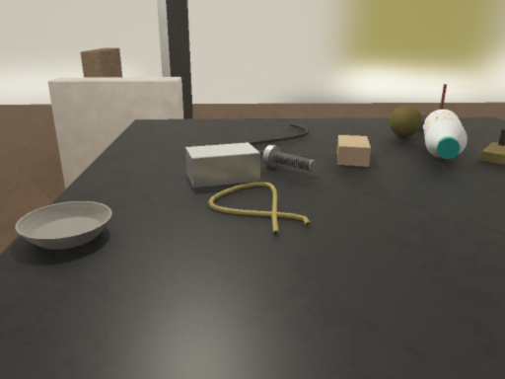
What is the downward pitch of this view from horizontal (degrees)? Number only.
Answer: 21
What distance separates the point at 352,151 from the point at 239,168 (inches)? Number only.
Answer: 7.0
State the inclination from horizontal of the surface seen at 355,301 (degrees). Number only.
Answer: 0
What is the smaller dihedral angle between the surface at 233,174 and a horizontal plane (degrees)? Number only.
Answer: 90
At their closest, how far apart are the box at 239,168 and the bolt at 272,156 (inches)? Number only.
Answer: 0.8
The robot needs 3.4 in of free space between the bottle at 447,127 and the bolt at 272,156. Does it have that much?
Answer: Yes
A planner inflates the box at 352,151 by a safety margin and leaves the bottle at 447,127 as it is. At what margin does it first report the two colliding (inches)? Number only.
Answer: 3.4
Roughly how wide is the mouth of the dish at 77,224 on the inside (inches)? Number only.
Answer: 3.2
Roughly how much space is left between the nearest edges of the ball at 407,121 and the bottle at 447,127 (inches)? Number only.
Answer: 0.4
